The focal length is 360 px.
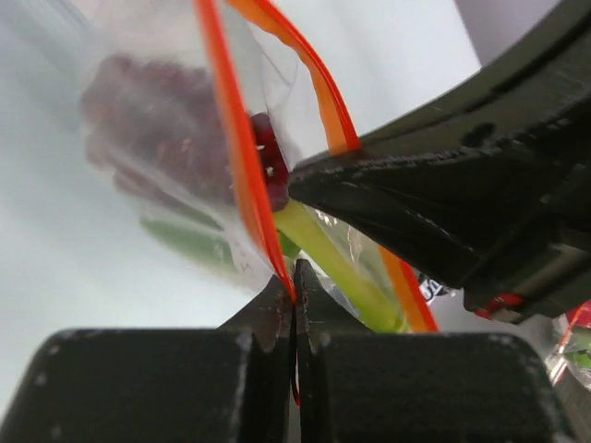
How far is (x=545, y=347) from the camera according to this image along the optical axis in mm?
755

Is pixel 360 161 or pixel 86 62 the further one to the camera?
pixel 86 62

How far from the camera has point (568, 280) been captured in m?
0.105

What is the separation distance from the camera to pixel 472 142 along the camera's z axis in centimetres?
9.7

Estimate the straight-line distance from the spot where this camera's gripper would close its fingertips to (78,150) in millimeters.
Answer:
283

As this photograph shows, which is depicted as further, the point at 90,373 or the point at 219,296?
the point at 219,296

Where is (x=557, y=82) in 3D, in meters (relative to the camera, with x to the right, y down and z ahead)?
(0.060, -0.031, 0.083)

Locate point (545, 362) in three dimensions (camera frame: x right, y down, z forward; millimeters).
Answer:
(530, 308, 758)

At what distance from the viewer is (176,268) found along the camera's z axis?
0.387m

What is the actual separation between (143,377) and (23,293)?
1.240 feet

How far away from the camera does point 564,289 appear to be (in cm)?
10.8

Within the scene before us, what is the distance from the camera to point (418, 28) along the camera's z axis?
50.9cm

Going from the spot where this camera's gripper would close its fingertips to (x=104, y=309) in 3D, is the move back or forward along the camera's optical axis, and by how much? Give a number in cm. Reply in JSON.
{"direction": "forward", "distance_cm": 20.9}

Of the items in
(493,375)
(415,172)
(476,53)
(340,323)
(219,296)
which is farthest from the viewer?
(476,53)

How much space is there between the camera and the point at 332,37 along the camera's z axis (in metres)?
0.445

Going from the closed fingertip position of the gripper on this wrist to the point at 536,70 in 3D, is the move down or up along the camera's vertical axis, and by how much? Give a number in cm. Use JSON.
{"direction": "up", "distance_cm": 5.3}

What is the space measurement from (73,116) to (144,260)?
5.88 inches

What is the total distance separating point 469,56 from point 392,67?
0.553 ft

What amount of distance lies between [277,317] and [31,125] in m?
0.338

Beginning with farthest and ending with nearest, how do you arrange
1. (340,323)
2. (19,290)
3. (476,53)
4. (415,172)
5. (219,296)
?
1. (476,53)
2. (219,296)
3. (19,290)
4. (415,172)
5. (340,323)

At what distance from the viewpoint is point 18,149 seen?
1.030ft

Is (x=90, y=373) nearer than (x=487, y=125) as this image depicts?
Yes

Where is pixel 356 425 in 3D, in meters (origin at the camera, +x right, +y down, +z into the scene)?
(0.005, 0.017, 0.030)

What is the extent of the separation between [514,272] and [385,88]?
0.431 m

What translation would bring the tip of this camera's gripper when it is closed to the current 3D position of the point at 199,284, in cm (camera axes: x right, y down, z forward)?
(-10.5, 5.6, 25.1)

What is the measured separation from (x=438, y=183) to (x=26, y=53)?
1.186 feet

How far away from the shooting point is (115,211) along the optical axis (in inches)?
13.95
